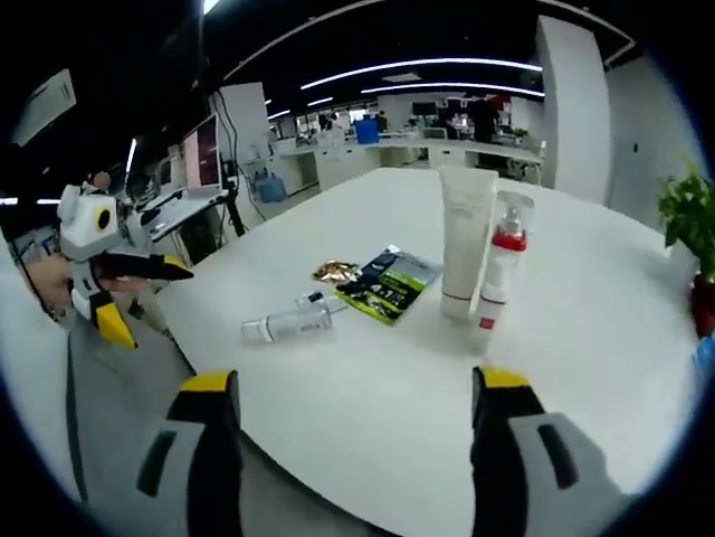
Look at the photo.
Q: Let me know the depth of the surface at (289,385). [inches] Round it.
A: approx. 9 in
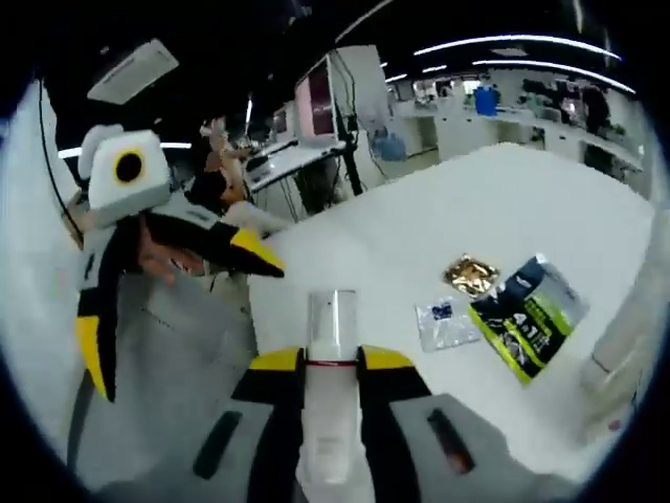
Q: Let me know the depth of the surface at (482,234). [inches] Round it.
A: approx. 11 in
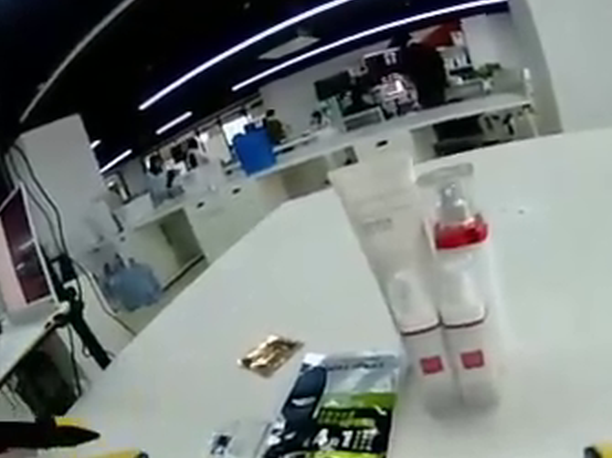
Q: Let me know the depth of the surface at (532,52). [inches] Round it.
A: approx. 87 in
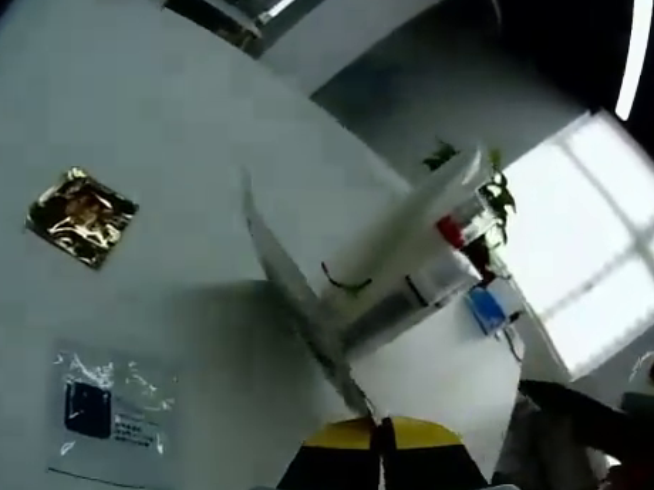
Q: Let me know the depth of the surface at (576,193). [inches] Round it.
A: approx. 68 in
